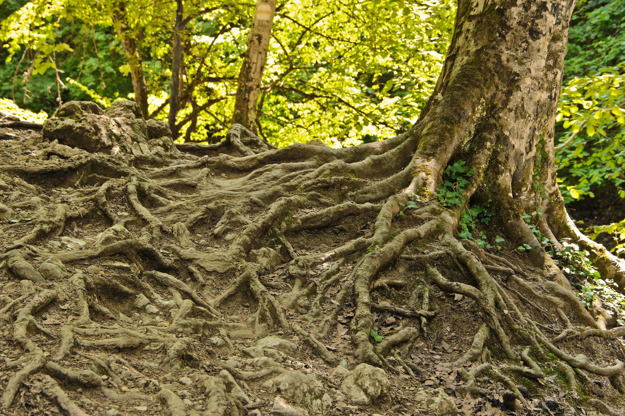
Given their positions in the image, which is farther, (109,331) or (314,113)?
(314,113)

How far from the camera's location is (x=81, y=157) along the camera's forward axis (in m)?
5.50

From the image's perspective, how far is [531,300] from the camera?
461cm

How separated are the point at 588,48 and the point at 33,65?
48.9 ft

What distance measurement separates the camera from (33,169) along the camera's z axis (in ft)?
16.5

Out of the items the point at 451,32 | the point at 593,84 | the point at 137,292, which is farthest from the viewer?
the point at 451,32

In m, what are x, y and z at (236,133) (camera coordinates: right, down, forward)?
(-1.21, -1.19, 7.43)

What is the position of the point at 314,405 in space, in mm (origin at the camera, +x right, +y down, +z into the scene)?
(10, 1167, 2760)

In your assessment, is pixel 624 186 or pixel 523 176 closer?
pixel 523 176

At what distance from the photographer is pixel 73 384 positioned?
234 cm

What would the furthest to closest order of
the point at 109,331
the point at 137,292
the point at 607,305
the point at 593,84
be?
the point at 593,84 → the point at 607,305 → the point at 137,292 → the point at 109,331

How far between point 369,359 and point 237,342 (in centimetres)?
94

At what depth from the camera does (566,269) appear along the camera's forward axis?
5586 mm

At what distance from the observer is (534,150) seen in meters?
5.82

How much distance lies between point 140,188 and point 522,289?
164 inches

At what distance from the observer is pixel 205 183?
5.84 metres

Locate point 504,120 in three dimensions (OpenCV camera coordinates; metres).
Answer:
(2.28, -1.04, 5.56)

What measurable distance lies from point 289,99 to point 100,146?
11.0 m

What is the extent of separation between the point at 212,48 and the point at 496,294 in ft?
41.6

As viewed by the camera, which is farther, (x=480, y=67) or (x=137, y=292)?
(x=480, y=67)

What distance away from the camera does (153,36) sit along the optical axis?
14.1 meters

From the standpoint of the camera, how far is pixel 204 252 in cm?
439

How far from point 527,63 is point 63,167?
5.48 metres
